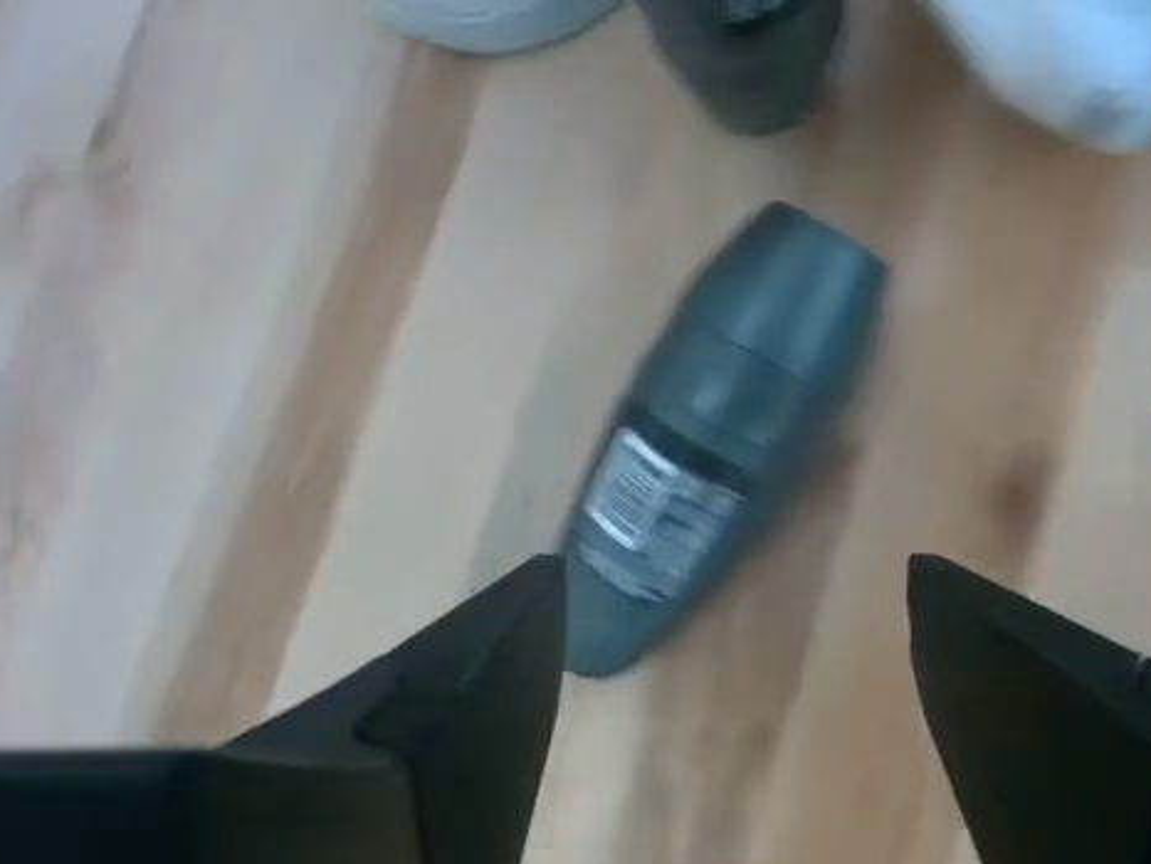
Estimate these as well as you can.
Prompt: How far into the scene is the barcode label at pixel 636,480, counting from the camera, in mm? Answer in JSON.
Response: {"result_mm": 171}

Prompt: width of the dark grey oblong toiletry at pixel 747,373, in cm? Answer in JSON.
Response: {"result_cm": 4.2}

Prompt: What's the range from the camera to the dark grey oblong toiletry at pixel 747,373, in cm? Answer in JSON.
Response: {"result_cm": 16.8}

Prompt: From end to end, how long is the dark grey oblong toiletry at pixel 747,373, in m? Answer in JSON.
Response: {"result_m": 0.112}

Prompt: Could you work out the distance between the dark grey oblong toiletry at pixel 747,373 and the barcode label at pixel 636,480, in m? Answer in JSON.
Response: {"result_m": 0.033}

